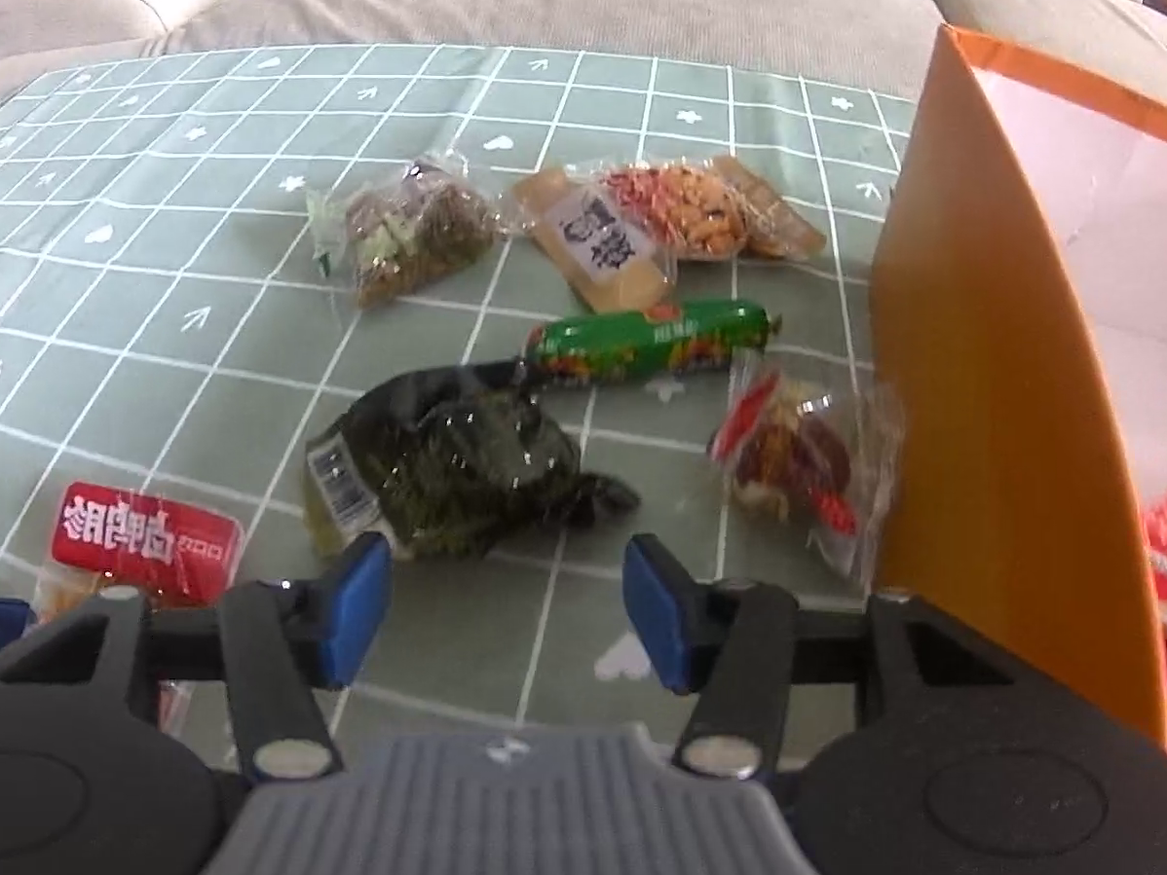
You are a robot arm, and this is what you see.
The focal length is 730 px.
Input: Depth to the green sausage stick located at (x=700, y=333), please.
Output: roughly 9.5 inches
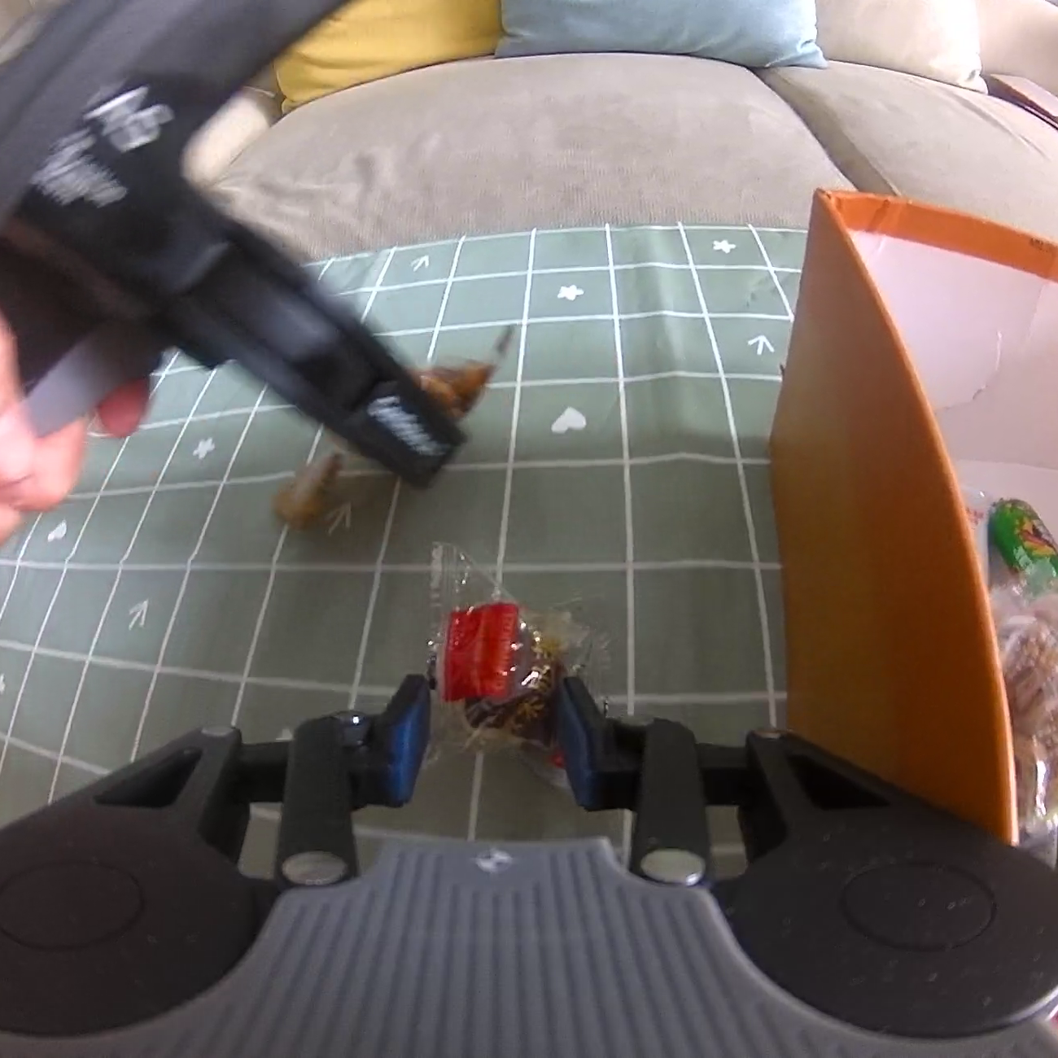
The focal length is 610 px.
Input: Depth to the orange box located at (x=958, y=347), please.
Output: roughly 6.6 inches
